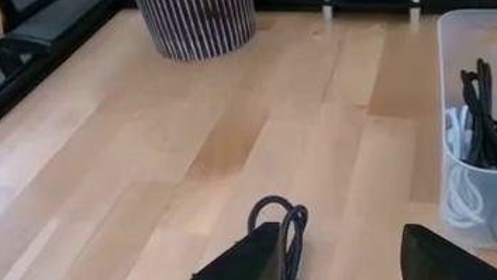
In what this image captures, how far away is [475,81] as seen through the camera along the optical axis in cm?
38.9

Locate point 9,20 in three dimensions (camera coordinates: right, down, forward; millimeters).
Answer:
(-1600, -801, 3312)

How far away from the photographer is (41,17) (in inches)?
134.09

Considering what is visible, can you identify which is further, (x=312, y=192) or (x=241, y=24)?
(x=241, y=24)

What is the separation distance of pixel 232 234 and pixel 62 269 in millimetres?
129

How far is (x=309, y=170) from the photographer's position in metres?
0.38

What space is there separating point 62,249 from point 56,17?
3.35m

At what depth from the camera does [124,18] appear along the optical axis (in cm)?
68.0

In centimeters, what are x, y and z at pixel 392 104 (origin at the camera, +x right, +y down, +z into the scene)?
(13.9, -3.4, 43.0)

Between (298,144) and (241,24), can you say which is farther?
(241,24)

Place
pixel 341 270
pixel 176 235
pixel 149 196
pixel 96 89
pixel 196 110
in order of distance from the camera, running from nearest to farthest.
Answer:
pixel 341 270 < pixel 176 235 < pixel 149 196 < pixel 196 110 < pixel 96 89

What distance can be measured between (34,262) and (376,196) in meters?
0.27

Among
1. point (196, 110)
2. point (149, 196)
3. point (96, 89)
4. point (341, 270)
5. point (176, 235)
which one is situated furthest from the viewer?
point (96, 89)

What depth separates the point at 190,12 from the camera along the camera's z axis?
513 mm

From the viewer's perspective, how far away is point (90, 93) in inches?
21.26

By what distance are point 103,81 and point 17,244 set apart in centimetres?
23.3

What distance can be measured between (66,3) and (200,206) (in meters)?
3.55

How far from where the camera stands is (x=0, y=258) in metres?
0.37

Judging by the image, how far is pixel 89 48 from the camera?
24.63 inches

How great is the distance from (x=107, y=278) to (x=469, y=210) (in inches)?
10.11

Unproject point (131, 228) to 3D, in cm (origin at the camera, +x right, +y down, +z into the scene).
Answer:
(-9.1, 7.1, 36.9)

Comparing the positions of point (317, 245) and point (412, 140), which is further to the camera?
point (412, 140)

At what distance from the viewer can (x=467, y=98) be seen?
1.203ft
